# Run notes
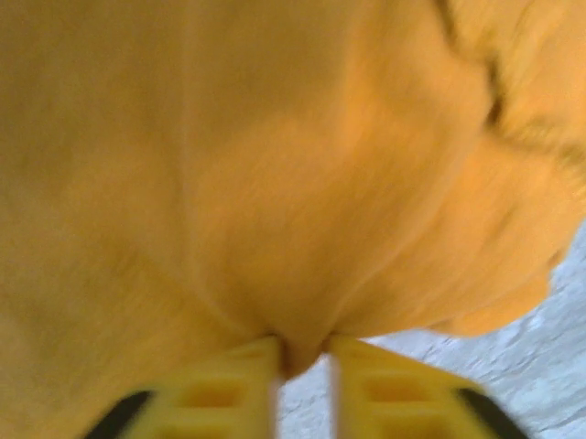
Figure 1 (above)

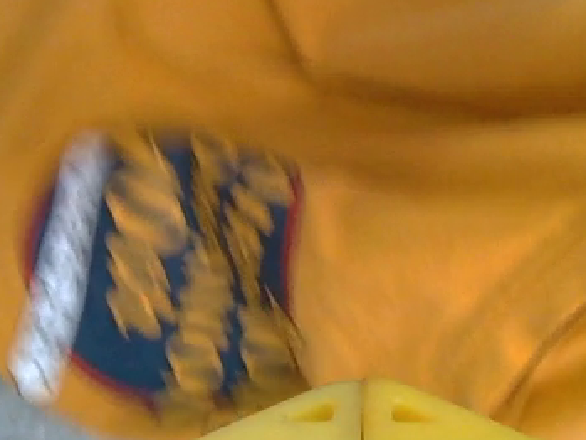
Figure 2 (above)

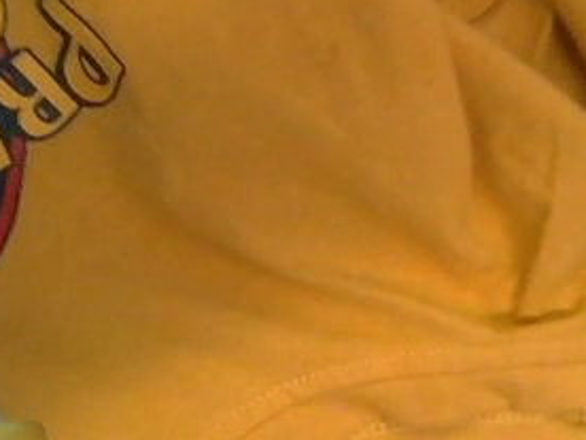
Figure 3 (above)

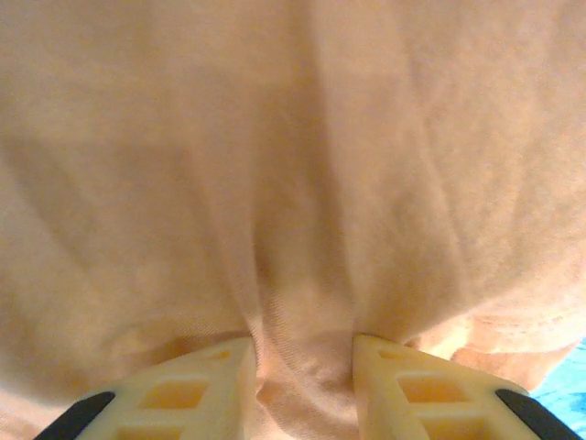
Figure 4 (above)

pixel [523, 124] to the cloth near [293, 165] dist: 2.1in
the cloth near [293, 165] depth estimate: 3.2in
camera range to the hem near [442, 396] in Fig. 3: 9.2in
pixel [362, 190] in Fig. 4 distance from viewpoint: 3.2in
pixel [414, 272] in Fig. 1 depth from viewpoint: 3.5in
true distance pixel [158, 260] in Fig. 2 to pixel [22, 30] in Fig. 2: 5.3in
